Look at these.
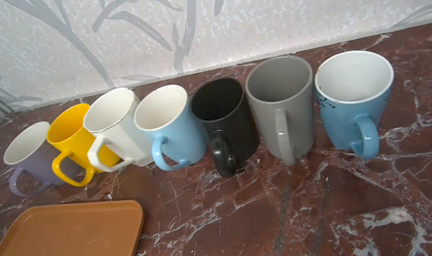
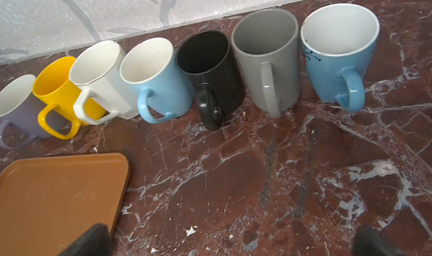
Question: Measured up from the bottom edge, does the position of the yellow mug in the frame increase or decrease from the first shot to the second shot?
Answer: increase

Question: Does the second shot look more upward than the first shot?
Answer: no

